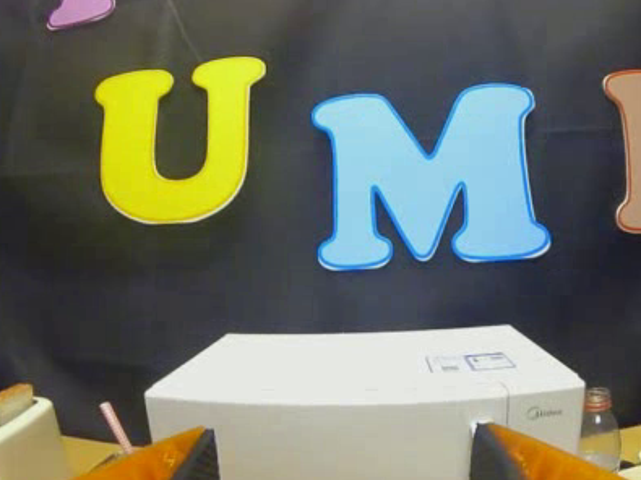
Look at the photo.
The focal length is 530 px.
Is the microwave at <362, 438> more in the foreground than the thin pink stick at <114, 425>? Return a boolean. true
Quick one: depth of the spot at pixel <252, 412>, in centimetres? 43.2 cm.
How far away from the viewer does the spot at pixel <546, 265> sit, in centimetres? The depth is 74.2 cm.
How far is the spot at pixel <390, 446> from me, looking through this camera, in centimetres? That's 41.9 cm.
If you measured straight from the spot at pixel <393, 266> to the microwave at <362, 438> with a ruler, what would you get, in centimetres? Just about 39.6 cm.
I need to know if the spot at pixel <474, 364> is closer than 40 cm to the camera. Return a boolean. false
